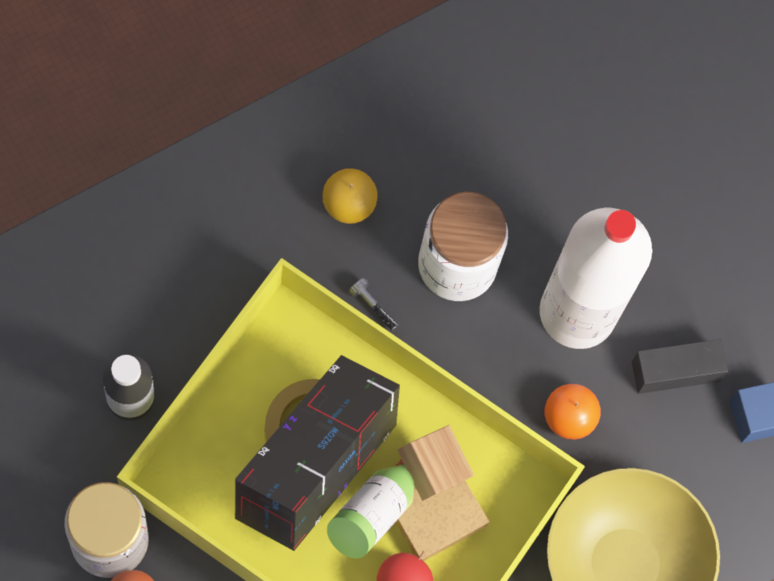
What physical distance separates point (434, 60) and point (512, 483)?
50.7cm

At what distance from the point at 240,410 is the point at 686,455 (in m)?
0.497

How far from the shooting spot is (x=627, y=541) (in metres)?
2.633

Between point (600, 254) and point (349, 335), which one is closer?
point (600, 254)

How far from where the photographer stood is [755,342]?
2.713 m

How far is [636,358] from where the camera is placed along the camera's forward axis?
8.751 ft

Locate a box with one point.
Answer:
(316,452)

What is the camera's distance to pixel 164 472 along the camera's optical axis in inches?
103.31

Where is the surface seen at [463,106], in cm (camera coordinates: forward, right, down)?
(277.4, 8.9, -21.3)

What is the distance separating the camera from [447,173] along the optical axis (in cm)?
274.8

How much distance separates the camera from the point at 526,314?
270.6 centimetres

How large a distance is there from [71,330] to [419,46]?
52.3 cm

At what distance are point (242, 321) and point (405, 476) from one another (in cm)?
24.9

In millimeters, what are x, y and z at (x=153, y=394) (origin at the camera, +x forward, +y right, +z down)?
(2625, -255, 113)

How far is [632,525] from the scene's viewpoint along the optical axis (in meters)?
2.638

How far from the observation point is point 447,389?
8.656 ft
